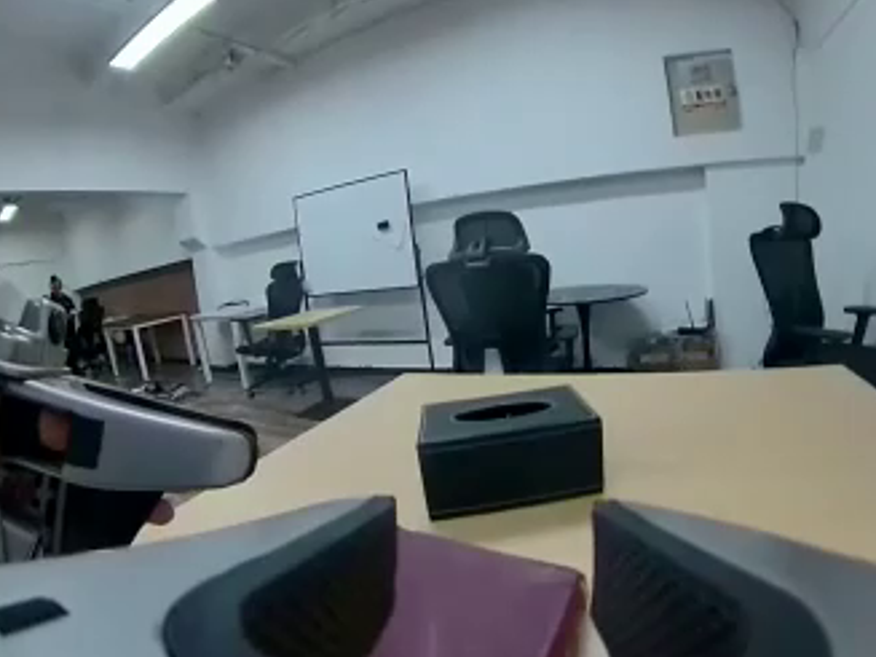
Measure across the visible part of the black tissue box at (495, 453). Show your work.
Physical span ≈ 20.0 cm
Edges: (419, 464), (602, 439)
Span in pixels = √((602 − 419)² + (464 − 439)²) = 185 px
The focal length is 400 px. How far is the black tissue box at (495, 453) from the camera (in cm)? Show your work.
Depth = focal length × physical span / span in pixels = 400 × 20.0 / 185 = 43.2 cm
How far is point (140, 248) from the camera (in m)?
4.258
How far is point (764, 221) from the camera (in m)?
2.308
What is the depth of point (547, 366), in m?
1.652
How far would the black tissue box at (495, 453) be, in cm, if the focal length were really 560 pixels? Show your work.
Depth = focal length × physical span / span in pixels = 560 × 20.0 / 185 = 60.5 cm
